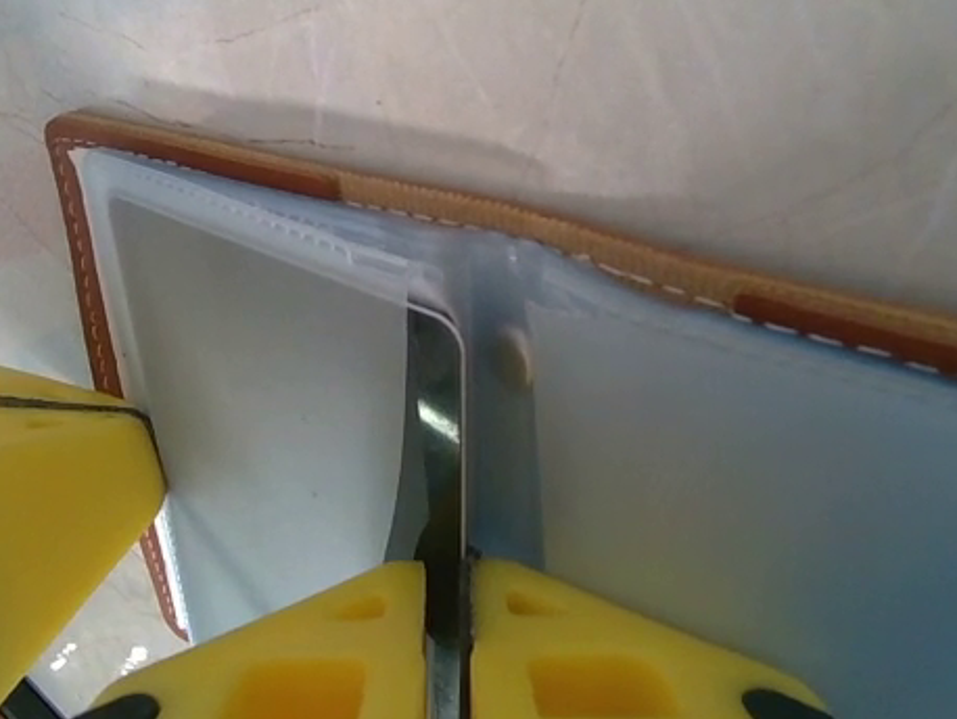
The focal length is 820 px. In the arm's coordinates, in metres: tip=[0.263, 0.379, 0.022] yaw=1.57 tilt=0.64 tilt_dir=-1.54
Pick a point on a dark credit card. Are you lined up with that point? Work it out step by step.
Dark credit card: at (439, 419)
Where the gripper would land if lowered straight down: (481, 566)
Offset right in the picture ≈ -0.003 m
Offset up in the picture ≈ 0.022 m
Picture right, in the arm's axes = (cos(yaw), sin(yaw)) = (cos(1.57), sin(1.57)) = (0.001, 1.000)
Picture up, in the arm's axes = (-sin(yaw), cos(yaw)) = (-1.000, 0.001)
Move = offset right × picture right + offset up × picture up = -0.003 × (0.001, 1.000) + 0.022 × (-1.000, 0.001) = (-0.022, -0.003) m
New position = tip + move = (0.263, 0.379) + (-0.022, -0.003) = (0.241, 0.376) m
Distance to move = √((-0.022)² + (-0.003)²) = 0.022 m
Lined up (within 0.02 m)? 0.022 ≥ 0.02, so no
